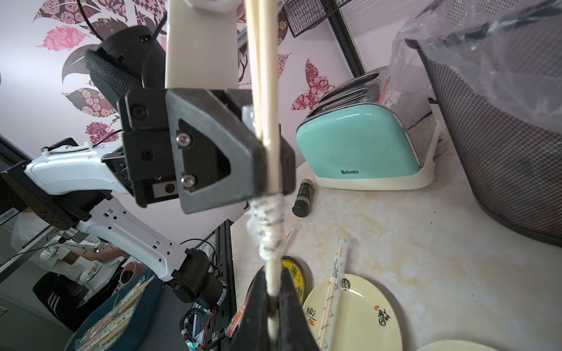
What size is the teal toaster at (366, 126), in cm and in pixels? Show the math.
Physical size ≈ 25.3 cm
Edge pixels: (344, 83), (398, 189)
Size in pixels = √((398 - 344)² + (189 - 83)²) = 119 px
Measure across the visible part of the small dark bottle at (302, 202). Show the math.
Physical size ≈ 11.1 cm
Edge pixels: (298, 216), (310, 180)
Size in pixels = √((310 - 298)² + (216 - 180)²) = 38 px
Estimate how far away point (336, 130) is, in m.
0.40
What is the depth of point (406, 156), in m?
0.35
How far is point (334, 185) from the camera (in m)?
0.52
